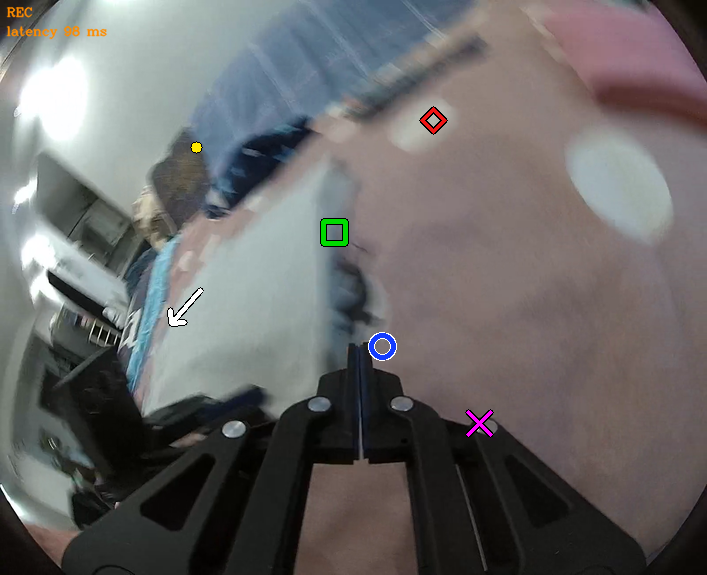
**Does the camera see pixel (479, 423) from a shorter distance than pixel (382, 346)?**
Yes

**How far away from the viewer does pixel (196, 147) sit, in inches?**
42.5

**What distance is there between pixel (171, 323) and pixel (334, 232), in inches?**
17.8

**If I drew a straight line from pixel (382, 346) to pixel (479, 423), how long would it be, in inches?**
3.5

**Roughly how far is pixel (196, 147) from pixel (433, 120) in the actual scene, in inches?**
52.4

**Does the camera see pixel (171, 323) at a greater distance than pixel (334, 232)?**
Yes

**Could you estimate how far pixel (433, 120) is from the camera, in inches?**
8.2

